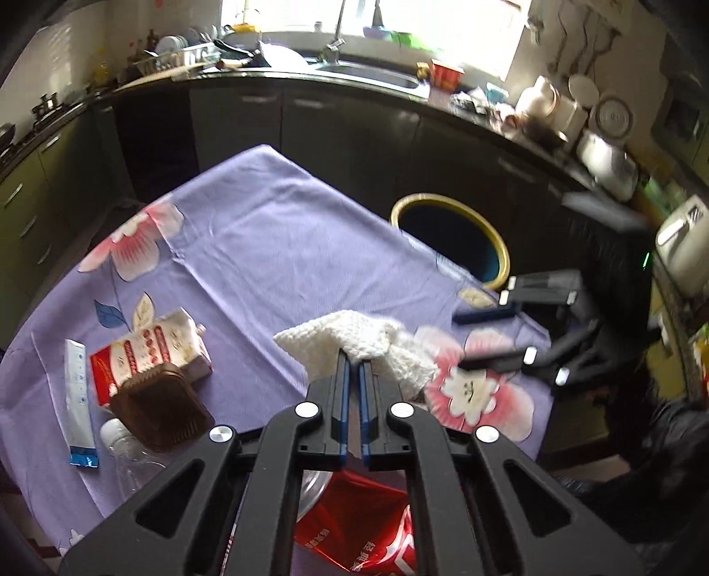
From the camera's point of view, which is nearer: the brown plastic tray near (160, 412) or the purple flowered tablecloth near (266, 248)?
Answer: brown plastic tray
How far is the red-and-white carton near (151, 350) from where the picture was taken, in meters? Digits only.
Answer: 0.179
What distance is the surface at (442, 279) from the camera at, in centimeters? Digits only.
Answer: 32.0
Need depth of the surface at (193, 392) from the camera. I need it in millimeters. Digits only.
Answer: 167
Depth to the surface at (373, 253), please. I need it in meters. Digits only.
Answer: 0.327
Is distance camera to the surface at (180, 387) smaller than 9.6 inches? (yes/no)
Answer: yes
